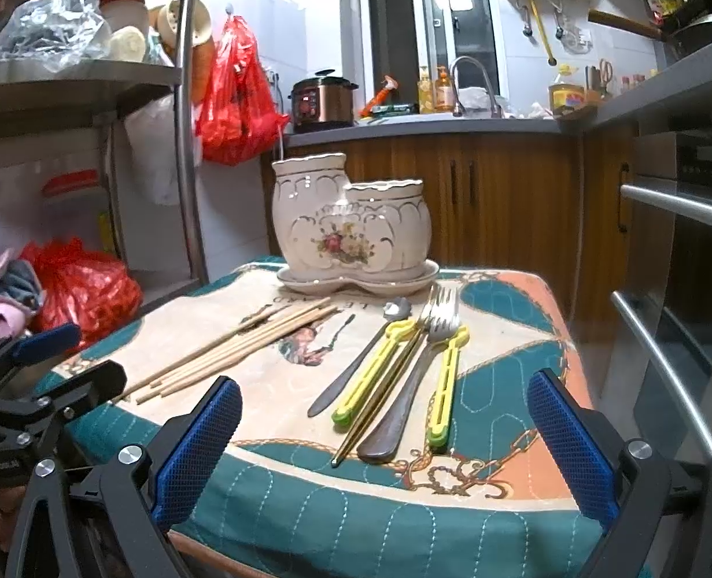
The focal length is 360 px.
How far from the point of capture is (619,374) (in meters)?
0.60

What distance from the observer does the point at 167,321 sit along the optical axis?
35.5 centimetres

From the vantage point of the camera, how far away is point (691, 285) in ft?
1.07

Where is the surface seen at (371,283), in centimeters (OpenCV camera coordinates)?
(1.6, -0.6, 36.4)

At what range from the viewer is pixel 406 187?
340 mm

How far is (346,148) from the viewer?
124.2 centimetres

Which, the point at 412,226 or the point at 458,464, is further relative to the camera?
the point at 412,226

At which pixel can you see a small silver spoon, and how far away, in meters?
(362,352), 0.274 meters

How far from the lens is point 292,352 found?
280 mm

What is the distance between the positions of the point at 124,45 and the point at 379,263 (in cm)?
61.3

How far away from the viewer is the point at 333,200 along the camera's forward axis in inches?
14.34

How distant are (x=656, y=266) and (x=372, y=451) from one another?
1.911ft

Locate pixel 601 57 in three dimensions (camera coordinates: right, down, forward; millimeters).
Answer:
(1097, -1063, 1078)

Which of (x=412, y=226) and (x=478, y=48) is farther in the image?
(x=478, y=48)

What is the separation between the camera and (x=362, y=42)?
5.608 ft

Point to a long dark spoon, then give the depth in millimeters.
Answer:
(386,428), 187 millimeters

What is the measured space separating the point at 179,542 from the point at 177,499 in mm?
101

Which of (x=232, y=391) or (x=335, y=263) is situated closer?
(x=232, y=391)

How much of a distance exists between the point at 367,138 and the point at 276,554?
1.26 meters
